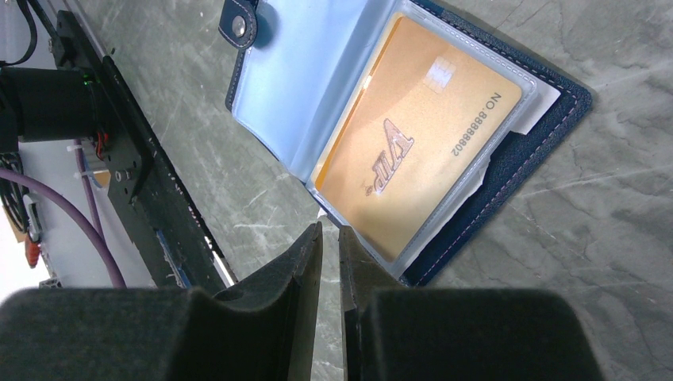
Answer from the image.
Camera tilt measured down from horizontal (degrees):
50
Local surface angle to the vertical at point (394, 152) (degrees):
89
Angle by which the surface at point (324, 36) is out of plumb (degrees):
87
